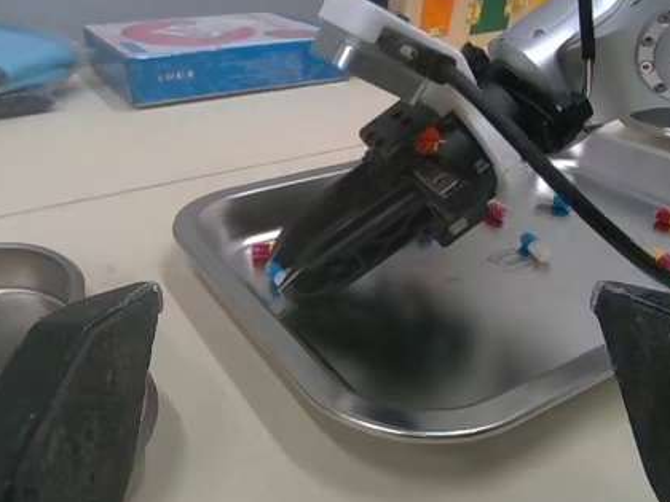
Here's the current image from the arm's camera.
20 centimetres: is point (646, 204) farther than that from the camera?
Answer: Yes
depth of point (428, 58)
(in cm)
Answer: Approx. 22.3 centimetres
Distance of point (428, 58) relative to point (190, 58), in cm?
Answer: Approx. 41.6 centimetres
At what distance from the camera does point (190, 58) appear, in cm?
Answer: Approx. 58.7 centimetres
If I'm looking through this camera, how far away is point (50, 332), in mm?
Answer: Approx. 76 millimetres
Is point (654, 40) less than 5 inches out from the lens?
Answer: No
